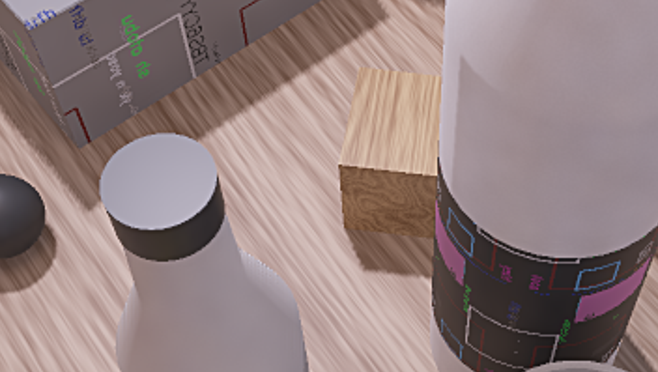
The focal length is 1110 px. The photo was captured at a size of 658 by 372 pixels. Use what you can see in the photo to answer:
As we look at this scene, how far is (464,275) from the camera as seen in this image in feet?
1.351

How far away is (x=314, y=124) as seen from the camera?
59.3 cm

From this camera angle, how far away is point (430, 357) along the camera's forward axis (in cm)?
51.7

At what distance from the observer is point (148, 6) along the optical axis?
55.0cm
